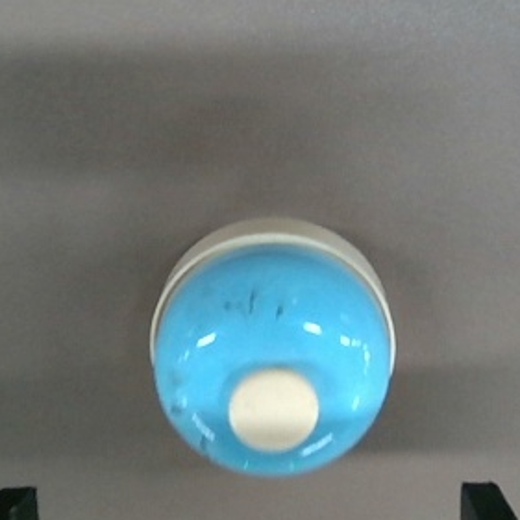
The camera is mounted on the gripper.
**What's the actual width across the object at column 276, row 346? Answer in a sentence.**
Edge to edge, the object at column 276, row 346 spans 59 millimeters.

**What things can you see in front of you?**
A glossy round object and two dark gripper tips

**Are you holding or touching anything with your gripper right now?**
No, my gripper is open and isn't holding or touching anything.

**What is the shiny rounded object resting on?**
A plain grey-brown surface

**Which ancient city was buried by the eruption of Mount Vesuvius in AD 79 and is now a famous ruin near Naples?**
Pompeii was buried by the eruption of Mount Vesuvius in AD 79.

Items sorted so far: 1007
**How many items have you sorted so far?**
I have sorted 1007 items so far.

